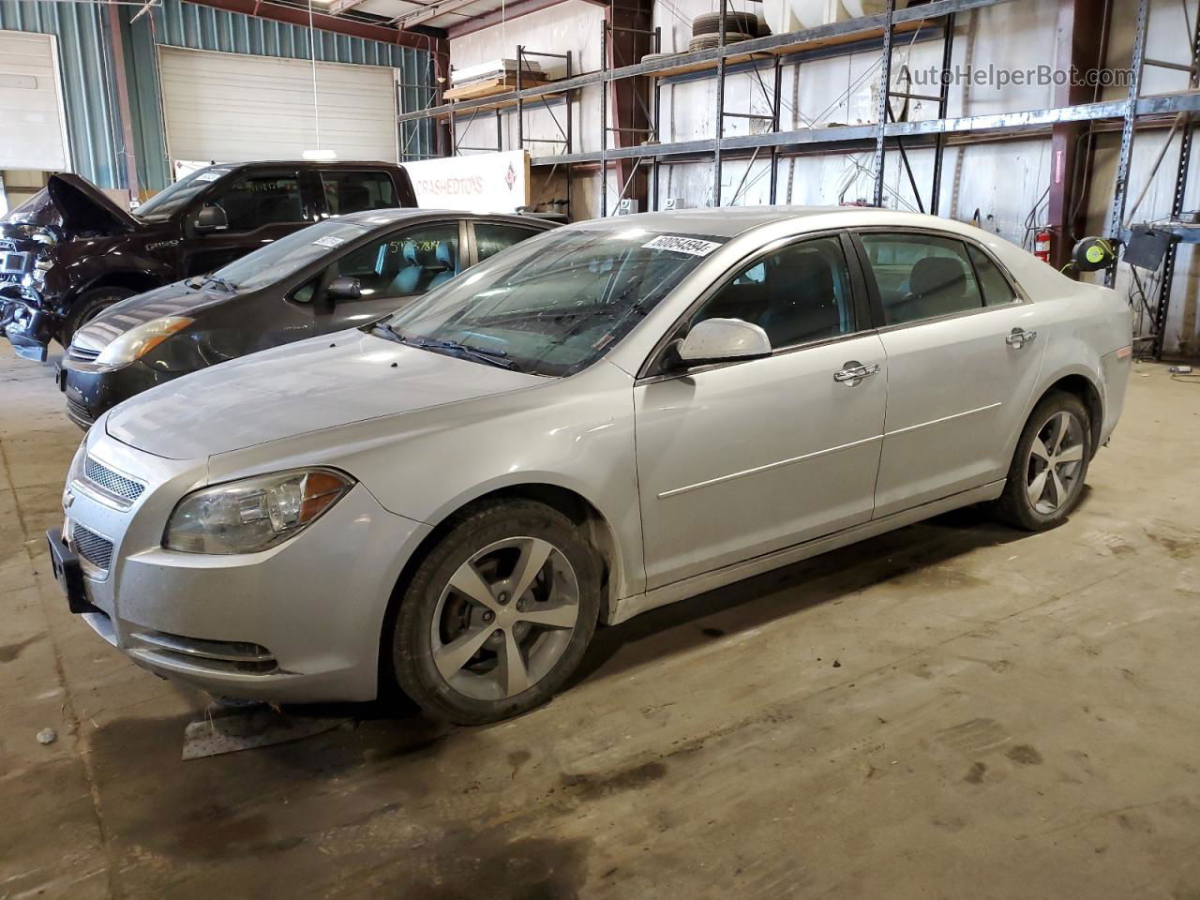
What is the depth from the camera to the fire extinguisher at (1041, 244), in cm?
869.5
